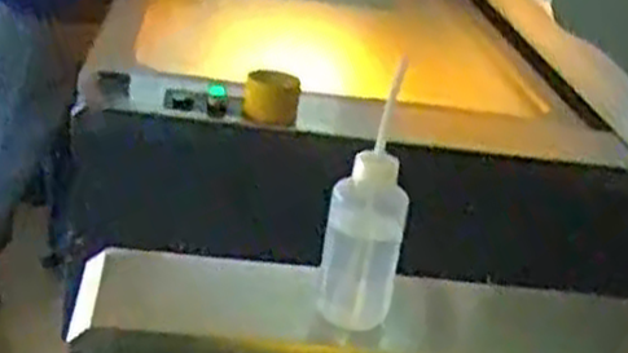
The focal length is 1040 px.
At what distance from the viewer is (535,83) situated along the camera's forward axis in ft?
7.39

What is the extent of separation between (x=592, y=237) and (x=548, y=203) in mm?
119

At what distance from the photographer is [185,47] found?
2713 millimetres

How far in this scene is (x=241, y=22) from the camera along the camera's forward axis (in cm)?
265.6

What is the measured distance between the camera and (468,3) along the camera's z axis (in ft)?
8.18

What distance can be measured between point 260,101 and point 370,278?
577 mm

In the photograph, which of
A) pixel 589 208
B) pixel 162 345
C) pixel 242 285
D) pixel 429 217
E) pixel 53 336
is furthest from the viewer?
pixel 53 336

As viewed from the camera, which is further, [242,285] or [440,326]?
[440,326]

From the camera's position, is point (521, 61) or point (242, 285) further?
point (521, 61)

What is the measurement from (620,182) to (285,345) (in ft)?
2.73

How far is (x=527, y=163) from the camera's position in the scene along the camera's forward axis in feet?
5.06

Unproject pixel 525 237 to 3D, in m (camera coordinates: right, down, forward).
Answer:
(0.328, 0.095, 1.621)

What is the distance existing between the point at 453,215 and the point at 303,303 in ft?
1.64

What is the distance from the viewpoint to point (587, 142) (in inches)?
77.21

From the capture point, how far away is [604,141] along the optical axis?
1959mm

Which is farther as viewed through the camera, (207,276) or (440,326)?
(440,326)

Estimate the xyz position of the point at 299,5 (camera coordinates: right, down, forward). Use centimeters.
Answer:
(-3.6, -42.8, 261.7)

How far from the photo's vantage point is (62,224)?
2.13 m

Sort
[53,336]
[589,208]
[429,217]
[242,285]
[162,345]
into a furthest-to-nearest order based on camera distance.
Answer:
[53,336] → [589,208] → [429,217] → [242,285] → [162,345]

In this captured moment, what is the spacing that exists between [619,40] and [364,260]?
3.254ft

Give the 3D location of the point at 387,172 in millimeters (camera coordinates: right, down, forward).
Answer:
(73, -4, 1036)

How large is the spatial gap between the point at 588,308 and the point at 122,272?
887mm

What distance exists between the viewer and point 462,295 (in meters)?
1.68
